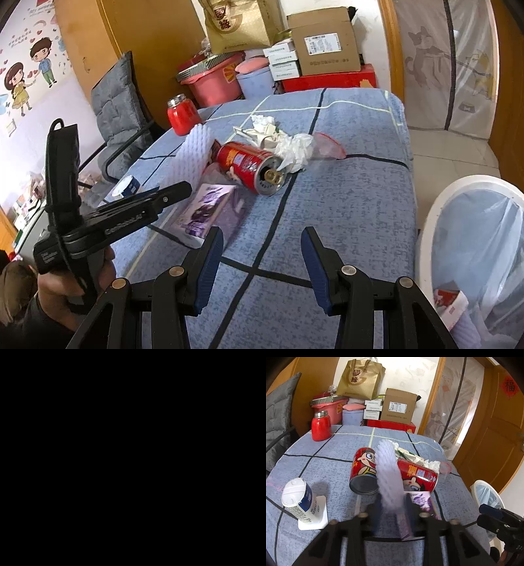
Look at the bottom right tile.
How far away does pixel 445,517 sit from the point where this was shot? (in centimetres)
15.4 centimetres
i need the depth for pixel 356,507
(in centimetres)
13.9 centimetres
How far into the scene is pixel 467,417, counting from the camera? (in centimetres)
106.8 centimetres
I need to know which is nearer the camera, pixel 365,459 or pixel 329,541.
Pixel 329,541
distance camera pixel 374,474
(in centimetres)
14.7 centimetres
Camera-to-pixel 468,430 range? (in centimetres)
116.9 centimetres
what's the real distance pixel 445,517 to pixel 365,459
(in centimetres)
18.6 centimetres
How far would I have to move to get from pixel 329,541 to pixel 467,417 in a straight line? (in centimetres)
165.4 centimetres
